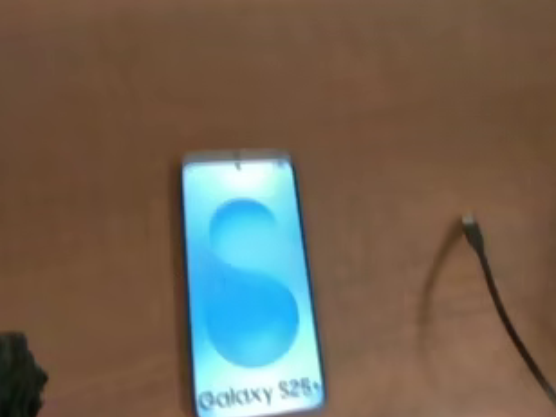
Q1. From this vantage point, how far off is the phone at 255,352? (in cm)
A1. ~33.9 centimetres.

Q2. What's the overall length of the phone at 255,352? (in cm)
A2. ~16.4 centimetres.

Q3. narrower than 3 centimetres, the phone at 255,352? Yes or no?
A3. No.

